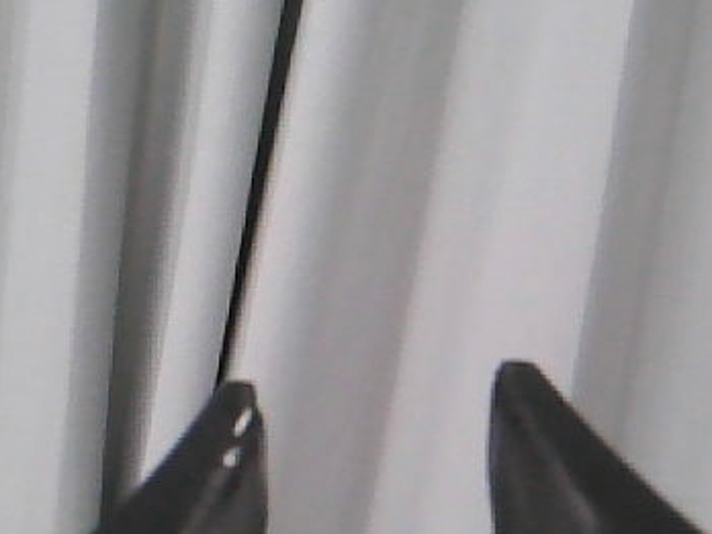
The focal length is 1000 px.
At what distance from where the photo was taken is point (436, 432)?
0.701 metres

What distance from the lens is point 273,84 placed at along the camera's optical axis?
2.084ft

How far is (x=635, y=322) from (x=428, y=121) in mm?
203

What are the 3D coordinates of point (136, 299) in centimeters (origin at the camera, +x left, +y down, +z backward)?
(14.4, 2.1, -66.6)

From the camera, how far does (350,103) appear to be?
0.627 m

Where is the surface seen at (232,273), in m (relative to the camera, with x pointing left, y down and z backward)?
(0.079, 0.004, -0.646)

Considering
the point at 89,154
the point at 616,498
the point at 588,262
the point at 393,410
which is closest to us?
the point at 616,498

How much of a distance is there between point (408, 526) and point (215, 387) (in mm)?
171

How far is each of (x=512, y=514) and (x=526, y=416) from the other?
0.011 metres

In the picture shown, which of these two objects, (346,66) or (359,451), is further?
(359,451)

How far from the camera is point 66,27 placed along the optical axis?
0.590 m

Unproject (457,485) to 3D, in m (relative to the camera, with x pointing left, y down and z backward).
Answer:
(-0.069, 0.147, -0.702)

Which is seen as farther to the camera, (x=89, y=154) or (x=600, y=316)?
(x=600, y=316)

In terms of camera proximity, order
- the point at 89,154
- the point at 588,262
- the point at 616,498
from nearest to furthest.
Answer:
the point at 616,498 → the point at 89,154 → the point at 588,262

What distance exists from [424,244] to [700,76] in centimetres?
21.5

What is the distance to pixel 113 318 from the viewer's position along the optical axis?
0.654m

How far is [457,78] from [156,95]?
194 millimetres

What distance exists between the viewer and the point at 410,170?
66.6 centimetres

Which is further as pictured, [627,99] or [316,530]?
[316,530]

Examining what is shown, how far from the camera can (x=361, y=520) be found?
72.8cm

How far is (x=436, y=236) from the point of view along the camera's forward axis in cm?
67.8

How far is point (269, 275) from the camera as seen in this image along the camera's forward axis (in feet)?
2.100

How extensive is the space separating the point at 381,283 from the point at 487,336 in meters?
0.079
